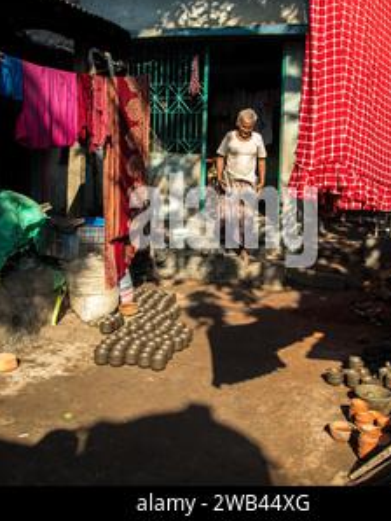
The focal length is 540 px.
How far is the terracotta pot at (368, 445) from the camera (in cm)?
384.4
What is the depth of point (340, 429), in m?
4.133
